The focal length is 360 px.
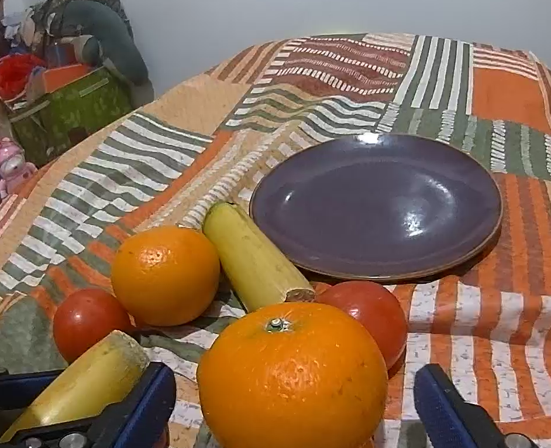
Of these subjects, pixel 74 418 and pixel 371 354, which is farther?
pixel 74 418

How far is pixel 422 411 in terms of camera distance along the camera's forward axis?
9.7cm

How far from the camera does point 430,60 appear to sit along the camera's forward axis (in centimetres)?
51.5

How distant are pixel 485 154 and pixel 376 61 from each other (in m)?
0.26

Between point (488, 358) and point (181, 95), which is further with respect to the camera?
point (181, 95)

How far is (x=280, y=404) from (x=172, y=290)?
11.3 cm

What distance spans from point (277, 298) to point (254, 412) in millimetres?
83

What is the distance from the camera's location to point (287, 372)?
0.10 m

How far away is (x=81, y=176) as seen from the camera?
368 millimetres

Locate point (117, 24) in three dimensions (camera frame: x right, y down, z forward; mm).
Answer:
(-690, -897, 1310)

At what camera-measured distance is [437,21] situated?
3.432ft

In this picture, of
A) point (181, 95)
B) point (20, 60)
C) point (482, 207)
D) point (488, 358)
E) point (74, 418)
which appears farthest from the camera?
point (20, 60)

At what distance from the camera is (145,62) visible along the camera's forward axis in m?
1.51

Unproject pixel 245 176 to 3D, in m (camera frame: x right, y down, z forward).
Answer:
(-0.027, -0.043, 0.322)

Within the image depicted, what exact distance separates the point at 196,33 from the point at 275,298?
149.8cm

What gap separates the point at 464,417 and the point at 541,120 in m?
0.47

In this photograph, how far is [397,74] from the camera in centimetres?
50.3

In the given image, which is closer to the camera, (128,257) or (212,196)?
(128,257)

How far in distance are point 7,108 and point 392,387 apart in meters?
1.83

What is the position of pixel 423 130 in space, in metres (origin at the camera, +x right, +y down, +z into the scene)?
(0.168, -0.112, 0.385)

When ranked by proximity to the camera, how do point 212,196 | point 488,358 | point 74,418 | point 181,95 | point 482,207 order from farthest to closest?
point 181,95
point 212,196
point 482,207
point 488,358
point 74,418

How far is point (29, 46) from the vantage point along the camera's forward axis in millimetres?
1293

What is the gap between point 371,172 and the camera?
0.31 m
